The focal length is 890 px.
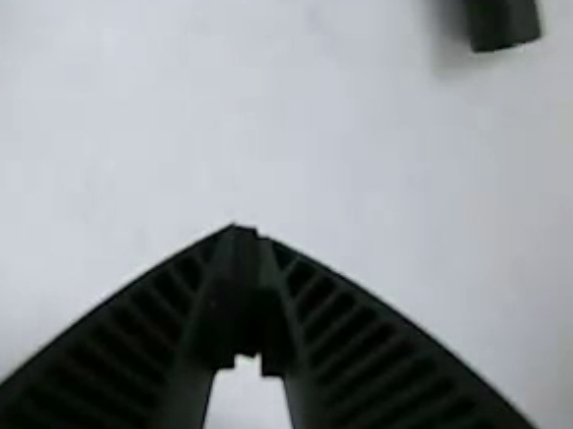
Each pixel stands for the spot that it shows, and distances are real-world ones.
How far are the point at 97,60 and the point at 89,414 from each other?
142mm

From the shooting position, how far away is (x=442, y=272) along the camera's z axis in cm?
23.5

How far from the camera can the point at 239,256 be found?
0.402 feet

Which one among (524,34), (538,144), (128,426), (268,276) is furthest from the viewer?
(538,144)

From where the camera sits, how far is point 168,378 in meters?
0.10

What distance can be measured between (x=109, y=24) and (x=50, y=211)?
0.166ft

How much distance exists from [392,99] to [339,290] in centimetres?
11.8

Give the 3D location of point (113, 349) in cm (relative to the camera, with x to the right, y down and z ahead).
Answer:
(-2.0, 1.6, 10.6)

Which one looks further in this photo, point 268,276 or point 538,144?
point 538,144

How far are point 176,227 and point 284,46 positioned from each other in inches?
2.15

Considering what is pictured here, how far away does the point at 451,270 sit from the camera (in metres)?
0.23

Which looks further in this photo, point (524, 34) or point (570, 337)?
point (570, 337)

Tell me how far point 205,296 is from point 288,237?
0.12m

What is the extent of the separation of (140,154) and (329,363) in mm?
136

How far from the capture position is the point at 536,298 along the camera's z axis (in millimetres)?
237

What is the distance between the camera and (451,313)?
9.36 inches

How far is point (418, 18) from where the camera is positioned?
219 mm

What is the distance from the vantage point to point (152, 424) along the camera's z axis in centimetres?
9.4

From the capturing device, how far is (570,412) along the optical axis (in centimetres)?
24.4

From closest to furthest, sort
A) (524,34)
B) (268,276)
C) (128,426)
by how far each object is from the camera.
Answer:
(128,426)
(268,276)
(524,34)

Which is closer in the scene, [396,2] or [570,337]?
[396,2]

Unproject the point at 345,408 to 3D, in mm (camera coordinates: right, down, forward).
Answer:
(6, 20, 95)

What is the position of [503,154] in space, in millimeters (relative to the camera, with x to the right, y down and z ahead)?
(56, -15, 228)
